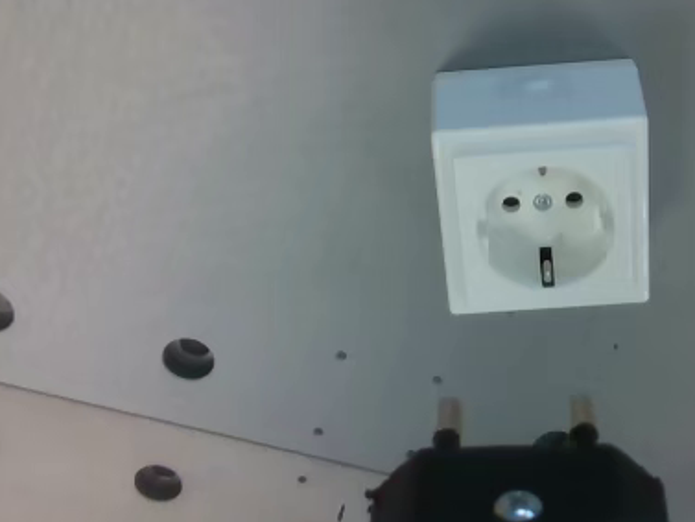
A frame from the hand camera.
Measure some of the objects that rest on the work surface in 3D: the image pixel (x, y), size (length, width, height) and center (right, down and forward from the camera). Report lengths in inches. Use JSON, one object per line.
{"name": "white power socket", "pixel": [541, 170], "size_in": [2.4, 2.3, 1.9], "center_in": [2.3, -1.0, 13.2]}

